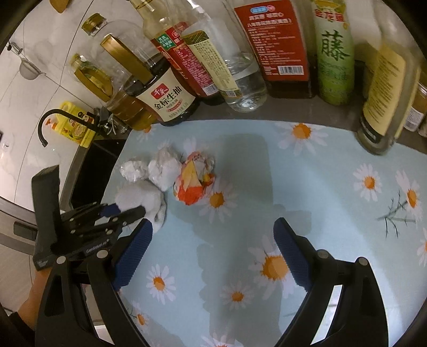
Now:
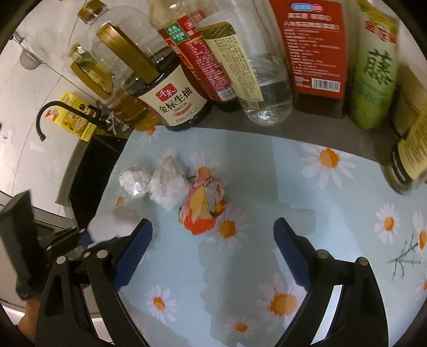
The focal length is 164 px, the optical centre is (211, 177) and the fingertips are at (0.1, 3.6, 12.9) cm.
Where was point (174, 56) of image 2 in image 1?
[164, 60]
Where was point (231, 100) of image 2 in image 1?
[215, 94]
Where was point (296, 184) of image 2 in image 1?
[274, 155]
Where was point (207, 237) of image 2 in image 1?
[199, 210]
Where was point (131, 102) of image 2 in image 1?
[129, 103]
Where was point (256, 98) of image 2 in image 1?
[232, 88]
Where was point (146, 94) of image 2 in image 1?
[143, 93]
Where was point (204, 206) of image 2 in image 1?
[193, 175]
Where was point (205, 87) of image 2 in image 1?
[192, 85]
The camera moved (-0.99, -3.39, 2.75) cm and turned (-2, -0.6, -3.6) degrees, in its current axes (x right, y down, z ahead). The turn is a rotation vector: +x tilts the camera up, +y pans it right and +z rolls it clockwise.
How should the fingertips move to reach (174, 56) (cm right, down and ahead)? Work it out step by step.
In image 1: (164, 60)
Lens distortion: too large to triangulate
Depth ≈ 16.3 cm
Right of the camera ≈ -4.7 cm
Down from the camera ≈ -15.3 cm
Offset = (right, down, depth) - fingertips = (-4.7, -15.3, 16.3) - (0.1, 3.6, 12.9) = (-4.8, -18.9, 3.4) cm
Is that point where the fingertips would close? no
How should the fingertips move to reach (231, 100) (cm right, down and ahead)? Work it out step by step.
In image 1: (215, 94)
Lens distortion: too large to triangulate
Depth ≈ 20.1 cm
Right of the camera ≈ 2.7 cm
Down from the camera ≈ -10.3 cm
Offset = (right, down, depth) - fingertips = (2.7, -10.3, 20.1) - (0.1, 3.6, 12.9) = (2.6, -13.9, 7.2) cm
Is that point where the fingertips would close? no
